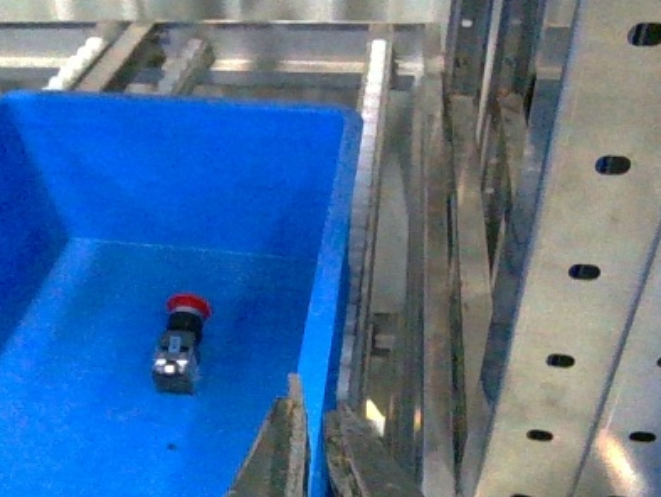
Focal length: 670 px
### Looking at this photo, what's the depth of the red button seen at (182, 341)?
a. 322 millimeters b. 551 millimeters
b

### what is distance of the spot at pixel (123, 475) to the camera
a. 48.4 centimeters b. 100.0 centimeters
a

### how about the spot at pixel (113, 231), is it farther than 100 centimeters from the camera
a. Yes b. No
b

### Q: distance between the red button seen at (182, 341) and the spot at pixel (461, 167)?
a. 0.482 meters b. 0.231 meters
a

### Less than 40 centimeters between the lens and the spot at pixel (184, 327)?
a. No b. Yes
a

